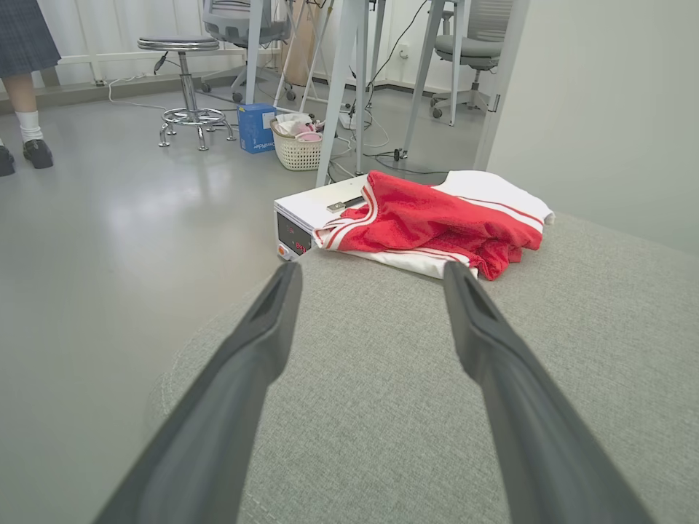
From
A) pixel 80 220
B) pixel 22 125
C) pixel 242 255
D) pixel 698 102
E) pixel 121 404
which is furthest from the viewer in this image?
pixel 22 125

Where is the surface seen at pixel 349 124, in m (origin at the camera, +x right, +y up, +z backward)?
(0.002, 0.817, -2.066)

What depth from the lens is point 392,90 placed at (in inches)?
123.01

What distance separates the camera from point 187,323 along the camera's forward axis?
32.22 inches

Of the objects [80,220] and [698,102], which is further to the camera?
[80,220]

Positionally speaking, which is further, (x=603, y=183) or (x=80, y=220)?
(x=80, y=220)

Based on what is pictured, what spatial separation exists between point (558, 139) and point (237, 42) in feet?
7.581

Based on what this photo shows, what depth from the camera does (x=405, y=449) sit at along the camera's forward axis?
0.222 meters

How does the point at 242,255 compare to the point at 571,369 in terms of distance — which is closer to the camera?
the point at 571,369

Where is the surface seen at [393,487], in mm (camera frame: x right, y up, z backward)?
(26, -132, -208)

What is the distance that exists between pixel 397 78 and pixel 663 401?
135.94 inches

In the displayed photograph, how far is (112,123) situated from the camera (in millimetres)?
2021

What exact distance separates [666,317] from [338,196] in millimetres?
740

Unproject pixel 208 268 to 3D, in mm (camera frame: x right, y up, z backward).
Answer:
(-386, -18, -979)

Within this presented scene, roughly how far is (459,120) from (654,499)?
2.557 m

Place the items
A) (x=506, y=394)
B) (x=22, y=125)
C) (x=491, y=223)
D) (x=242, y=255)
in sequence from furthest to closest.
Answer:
(x=22, y=125) > (x=242, y=255) > (x=491, y=223) > (x=506, y=394)

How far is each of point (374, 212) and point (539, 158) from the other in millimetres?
486

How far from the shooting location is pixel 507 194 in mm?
366

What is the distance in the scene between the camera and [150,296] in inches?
34.91

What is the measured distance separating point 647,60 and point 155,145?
190.5 cm

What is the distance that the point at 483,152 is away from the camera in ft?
2.519

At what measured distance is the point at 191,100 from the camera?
160.4cm

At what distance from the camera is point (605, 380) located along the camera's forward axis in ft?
0.814
